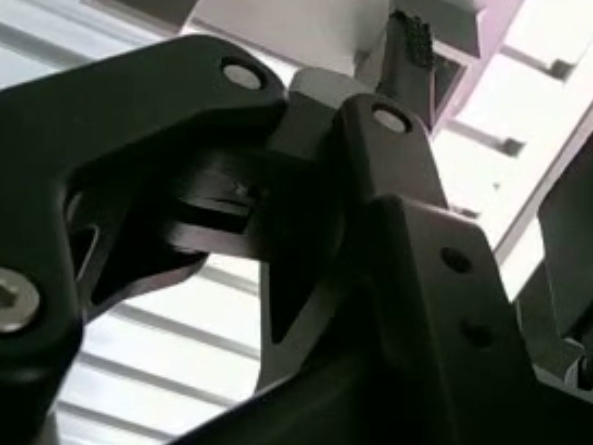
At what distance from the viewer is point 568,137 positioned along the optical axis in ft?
1.13

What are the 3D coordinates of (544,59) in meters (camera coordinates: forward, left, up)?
(0.326, -0.097, 0.064)

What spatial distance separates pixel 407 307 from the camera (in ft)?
0.28

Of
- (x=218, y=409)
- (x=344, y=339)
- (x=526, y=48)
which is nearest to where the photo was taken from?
(x=344, y=339)

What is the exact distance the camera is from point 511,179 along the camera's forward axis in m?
0.36

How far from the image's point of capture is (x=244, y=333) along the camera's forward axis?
434mm

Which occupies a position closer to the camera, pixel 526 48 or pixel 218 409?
pixel 526 48

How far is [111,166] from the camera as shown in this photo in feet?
0.31

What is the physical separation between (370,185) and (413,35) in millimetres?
70

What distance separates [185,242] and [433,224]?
0.128 ft

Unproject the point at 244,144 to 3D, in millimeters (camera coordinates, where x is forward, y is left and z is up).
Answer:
(111, 6, 10)

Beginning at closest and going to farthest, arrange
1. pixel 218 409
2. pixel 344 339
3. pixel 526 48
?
pixel 344 339 → pixel 526 48 → pixel 218 409

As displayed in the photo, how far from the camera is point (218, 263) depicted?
408 millimetres

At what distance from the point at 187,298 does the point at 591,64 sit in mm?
217

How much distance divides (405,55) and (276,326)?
0.214ft

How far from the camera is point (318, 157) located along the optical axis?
0.376 ft

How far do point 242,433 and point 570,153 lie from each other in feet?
0.99

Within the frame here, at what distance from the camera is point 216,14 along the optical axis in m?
0.33

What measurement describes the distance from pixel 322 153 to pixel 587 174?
2.24 inches

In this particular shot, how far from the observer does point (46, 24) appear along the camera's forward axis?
34.7 cm

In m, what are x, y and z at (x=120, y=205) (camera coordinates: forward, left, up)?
(0.101, 0.019, 0.002)
